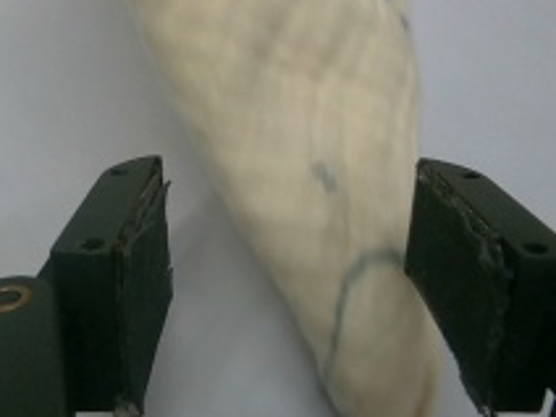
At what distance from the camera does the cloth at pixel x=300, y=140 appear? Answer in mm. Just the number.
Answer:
97
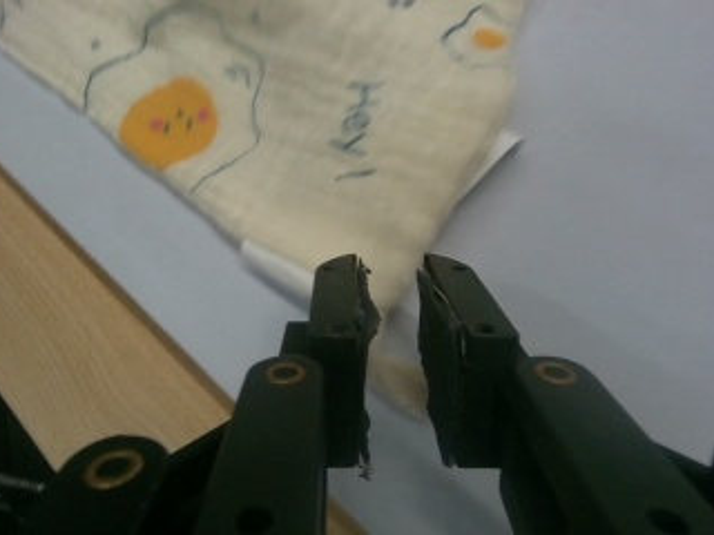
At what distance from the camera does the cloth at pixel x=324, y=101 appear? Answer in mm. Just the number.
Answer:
172
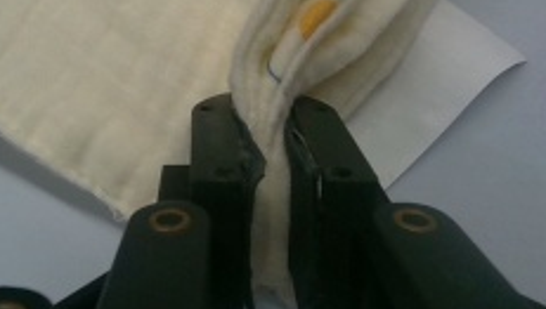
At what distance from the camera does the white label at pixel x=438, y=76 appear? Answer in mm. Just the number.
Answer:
106
